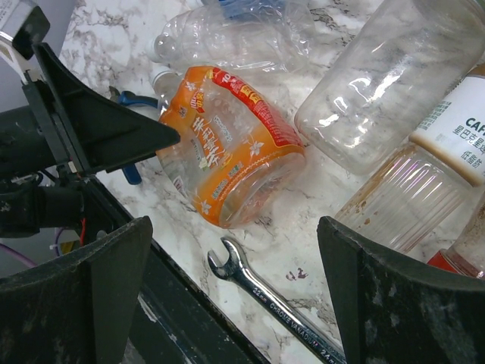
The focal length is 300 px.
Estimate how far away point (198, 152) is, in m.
0.27
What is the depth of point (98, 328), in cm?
9.5
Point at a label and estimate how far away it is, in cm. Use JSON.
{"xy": [452, 133], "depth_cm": 17.1}
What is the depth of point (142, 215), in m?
0.40
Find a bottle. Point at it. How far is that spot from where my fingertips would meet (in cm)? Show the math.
Where the fingertips would meet: at (233, 223), depth: about 14.9 cm
Bottle: at (417, 47), depth: about 17.8 cm
Ahead = object depth - fingertip depth = 17.8 - 14.9 = 2.9 cm
Right of the fingertips: about 11.1 cm
Down from the fingertips: about -10.3 cm
Distance = sqrt(ahead^2 + right^2 + down^2) = sqrt(2.9^2 + 11.1^2 + (-10.3)^2) = 15.4 cm
